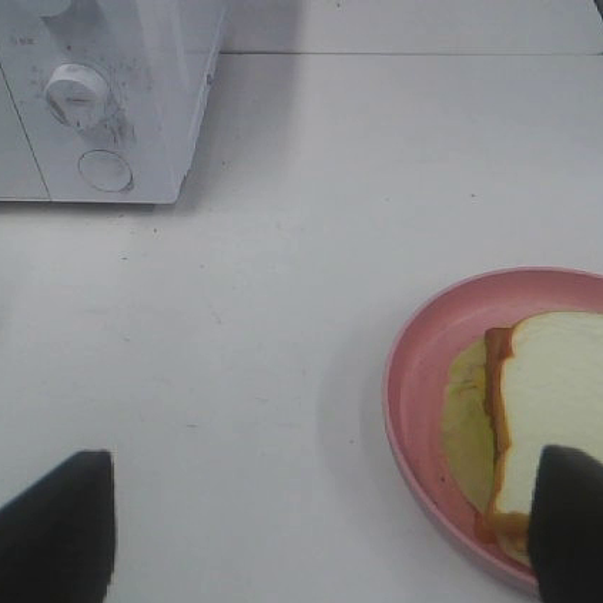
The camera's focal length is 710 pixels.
need to line the fingers up with the knob at [77, 93], which way, left or right? Left.
Do we move right or left to line up with the microwave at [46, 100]? Left.
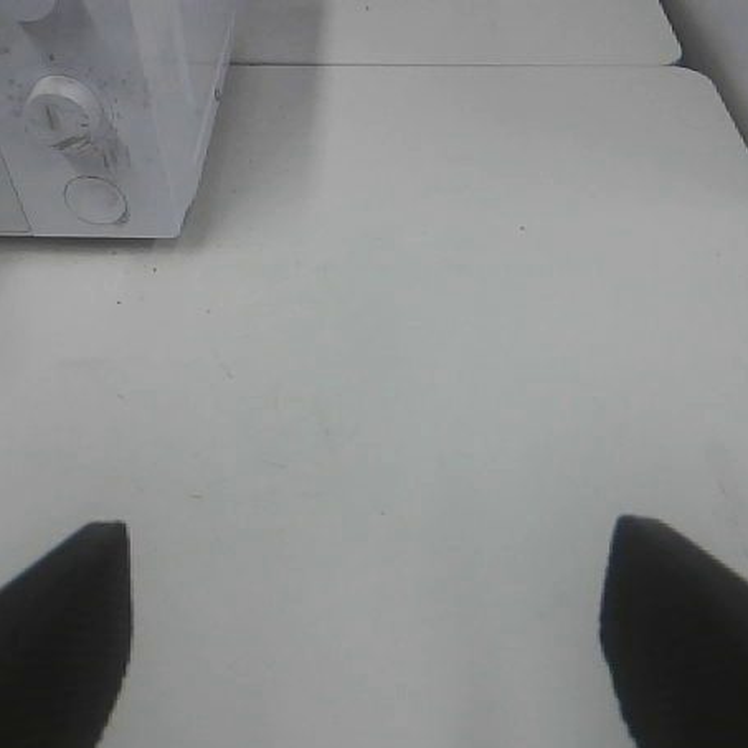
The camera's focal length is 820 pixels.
need to line the fingers up with the knob at [65, 116], which way, left or right? Left.
